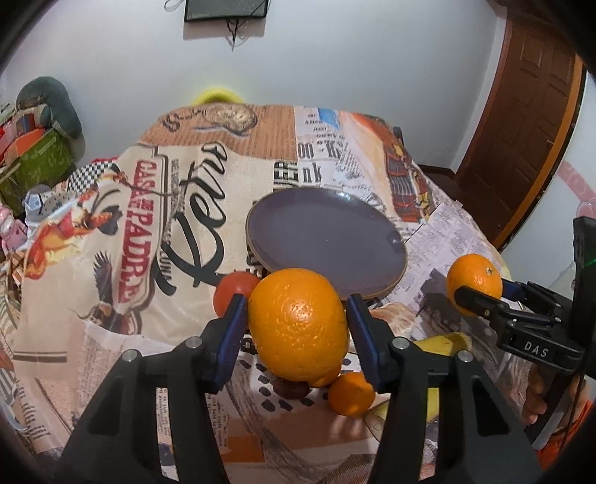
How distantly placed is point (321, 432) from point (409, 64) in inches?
68.30

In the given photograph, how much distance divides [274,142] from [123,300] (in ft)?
1.269

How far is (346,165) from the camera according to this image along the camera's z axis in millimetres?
413

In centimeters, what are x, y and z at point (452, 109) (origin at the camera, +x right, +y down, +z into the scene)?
(126.4, -108.0, 134.3)

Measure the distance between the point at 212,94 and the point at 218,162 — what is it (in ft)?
3.095

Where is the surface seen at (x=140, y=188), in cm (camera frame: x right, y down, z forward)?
(-23.5, -7.7, 27.6)

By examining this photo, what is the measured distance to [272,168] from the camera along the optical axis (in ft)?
1.250

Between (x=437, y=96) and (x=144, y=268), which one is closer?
(x=144, y=268)

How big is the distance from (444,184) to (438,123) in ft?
1.874

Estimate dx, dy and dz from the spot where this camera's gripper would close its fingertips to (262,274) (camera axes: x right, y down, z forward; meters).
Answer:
(-0.037, 0.000, 0.100)

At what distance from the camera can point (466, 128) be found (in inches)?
59.75

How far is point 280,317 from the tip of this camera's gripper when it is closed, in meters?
0.030

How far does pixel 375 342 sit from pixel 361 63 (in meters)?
1.468

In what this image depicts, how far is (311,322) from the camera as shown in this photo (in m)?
0.101

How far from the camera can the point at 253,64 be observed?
0.919m

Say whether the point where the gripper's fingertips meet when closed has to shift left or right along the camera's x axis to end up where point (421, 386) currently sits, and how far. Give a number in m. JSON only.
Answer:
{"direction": "right", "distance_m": 0.038}

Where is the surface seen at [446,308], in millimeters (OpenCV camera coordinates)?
(181, 84, 230)

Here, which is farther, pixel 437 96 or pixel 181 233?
pixel 437 96

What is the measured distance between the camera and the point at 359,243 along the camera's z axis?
284 millimetres

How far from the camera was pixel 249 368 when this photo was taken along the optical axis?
0.162 metres

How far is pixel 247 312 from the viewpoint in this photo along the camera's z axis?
112 mm

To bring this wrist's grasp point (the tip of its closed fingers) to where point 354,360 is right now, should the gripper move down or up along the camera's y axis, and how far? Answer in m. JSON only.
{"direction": "down", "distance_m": 0.072}

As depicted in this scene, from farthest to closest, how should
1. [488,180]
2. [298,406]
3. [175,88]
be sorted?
[488,180], [175,88], [298,406]

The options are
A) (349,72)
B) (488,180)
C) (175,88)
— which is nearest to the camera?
(175,88)

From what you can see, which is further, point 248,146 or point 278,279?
point 248,146

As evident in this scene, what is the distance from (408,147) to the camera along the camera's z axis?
1.577 metres

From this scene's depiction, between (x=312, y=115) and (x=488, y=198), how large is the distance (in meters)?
1.877
